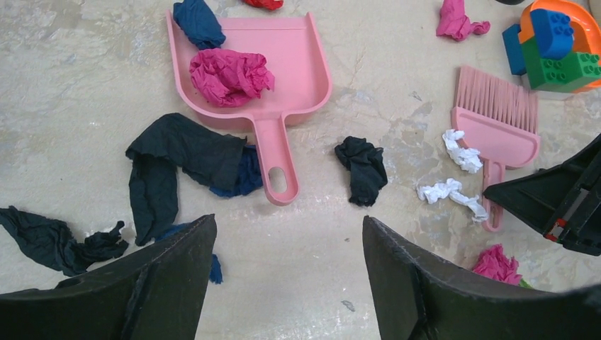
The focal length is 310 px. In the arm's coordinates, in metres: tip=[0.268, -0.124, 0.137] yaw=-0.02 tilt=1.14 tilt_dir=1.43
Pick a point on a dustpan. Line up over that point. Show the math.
Dustpan: at (298, 56)
Spot straight below the gripper: (257, 239)
Error right in the picture ≈ 0.031 m
Error up in the picture ≈ 0.187 m
Picture right, in the arm's axes = (cos(yaw), sin(yaw)) = (cos(-0.02), sin(-0.02)) = (1.000, -0.020)
Picture up, in the arm's axes = (-sin(yaw), cos(yaw)) = (0.020, 1.000)
Move = error right × picture right + error up × picture up = 0.031 × (1.000, -0.020) + 0.187 × (0.020, 1.000) = (0.035, 0.186) m
Goal = tip + move = (0.268, -0.124) + (0.035, 0.186) = (0.303, 0.062) m
Length of the move = √(0.035² + 0.186²) = 0.189 m
Already lined up (within 0.02 m)? 0.189 ≥ 0.02, so no
